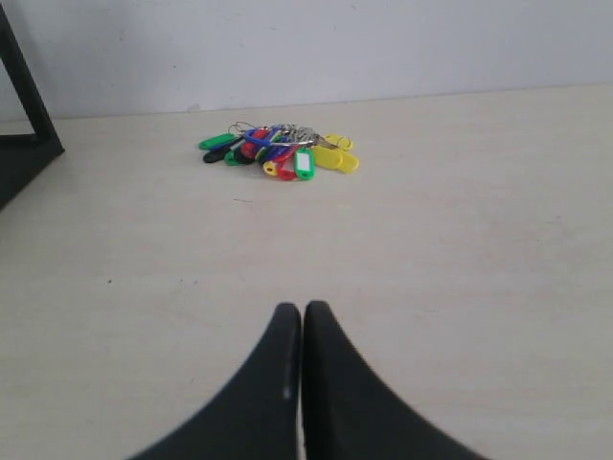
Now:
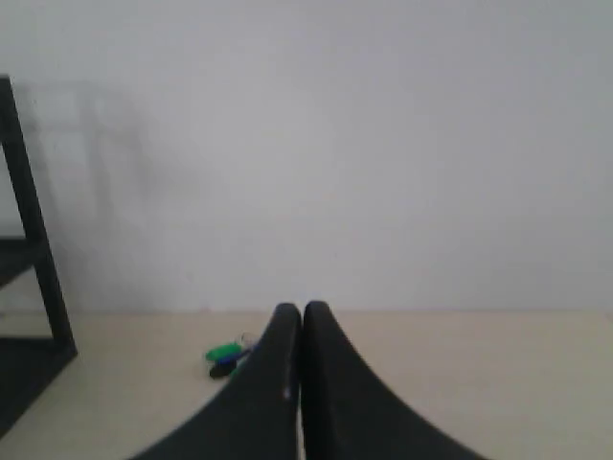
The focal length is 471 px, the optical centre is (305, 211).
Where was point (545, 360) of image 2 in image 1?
[562, 128]
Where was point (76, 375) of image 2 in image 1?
[64, 167]
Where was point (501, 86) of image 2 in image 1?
out of view
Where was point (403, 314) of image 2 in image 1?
[409, 101]
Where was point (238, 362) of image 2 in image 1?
[232, 147]
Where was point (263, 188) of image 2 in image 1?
out of view
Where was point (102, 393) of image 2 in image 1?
[92, 179]
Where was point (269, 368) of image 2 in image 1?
on the gripper
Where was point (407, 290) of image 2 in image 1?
[414, 72]
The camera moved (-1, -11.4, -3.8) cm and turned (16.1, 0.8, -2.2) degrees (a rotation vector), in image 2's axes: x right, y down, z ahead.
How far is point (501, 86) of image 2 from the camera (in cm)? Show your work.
In image 1: out of view, so can't triangulate
Depth ≈ 58.2 cm
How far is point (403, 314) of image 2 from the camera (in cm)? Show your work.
In image 1: (409, 101)
Lens distortion: small
Without the rotation = (409, 101) rotated by (-16.1, -0.8, 2.2) degrees = (401, 239)
Disparity in y = 239 - 314 = -75 px
Pixels from centre = 239 - 211 = 28 px
Depth = (focal length * move down - pixels from centre * move ahead) / disparity = (471 * (-11.4) - 28 * (-3.8)) / (-75) = (-5369.4 - (-106.4)) / (-75) = -5263 / (-75) = 70.2 cm
